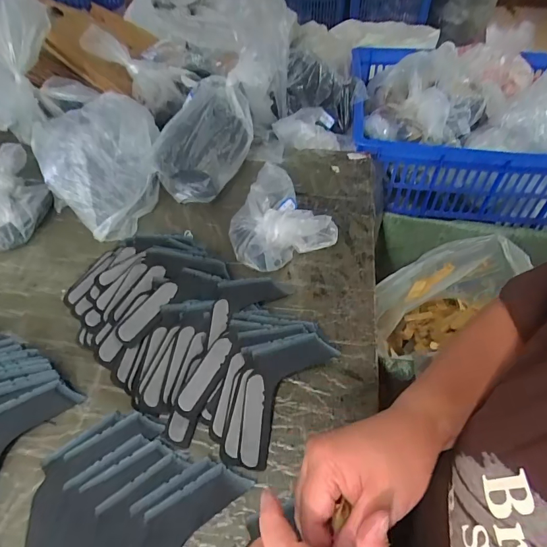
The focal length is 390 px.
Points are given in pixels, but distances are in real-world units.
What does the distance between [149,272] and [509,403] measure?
0.378 m

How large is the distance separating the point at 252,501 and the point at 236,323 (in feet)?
0.581

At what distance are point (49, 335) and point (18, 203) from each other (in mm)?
240

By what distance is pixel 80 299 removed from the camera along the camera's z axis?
0.484m

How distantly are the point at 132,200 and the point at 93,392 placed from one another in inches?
11.18

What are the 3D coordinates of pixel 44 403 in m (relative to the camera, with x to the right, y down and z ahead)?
(-0.236, 0.134, 0.406)

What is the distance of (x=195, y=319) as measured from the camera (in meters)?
0.445

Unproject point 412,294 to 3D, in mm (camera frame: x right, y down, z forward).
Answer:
(256, 38, 726)

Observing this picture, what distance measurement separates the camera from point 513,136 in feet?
2.365

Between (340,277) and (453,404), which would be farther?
(340,277)

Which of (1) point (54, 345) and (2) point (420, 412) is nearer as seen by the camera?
(2) point (420, 412)

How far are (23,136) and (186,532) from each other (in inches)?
25.26

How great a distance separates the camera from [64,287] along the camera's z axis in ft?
1.715

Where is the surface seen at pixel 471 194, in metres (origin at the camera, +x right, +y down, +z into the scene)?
(0.380, -0.151, 0.756)

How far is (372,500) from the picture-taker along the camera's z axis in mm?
246

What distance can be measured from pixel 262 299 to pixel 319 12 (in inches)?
95.07

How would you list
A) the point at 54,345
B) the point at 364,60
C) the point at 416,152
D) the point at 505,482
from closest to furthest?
1. the point at 505,482
2. the point at 54,345
3. the point at 416,152
4. the point at 364,60

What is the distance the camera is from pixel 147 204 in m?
0.623

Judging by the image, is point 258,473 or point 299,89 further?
point 299,89

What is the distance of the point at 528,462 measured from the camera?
222 millimetres

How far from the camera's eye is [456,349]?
358 millimetres

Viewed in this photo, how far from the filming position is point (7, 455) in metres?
0.379

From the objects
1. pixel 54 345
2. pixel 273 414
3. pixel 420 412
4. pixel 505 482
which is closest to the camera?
pixel 505 482
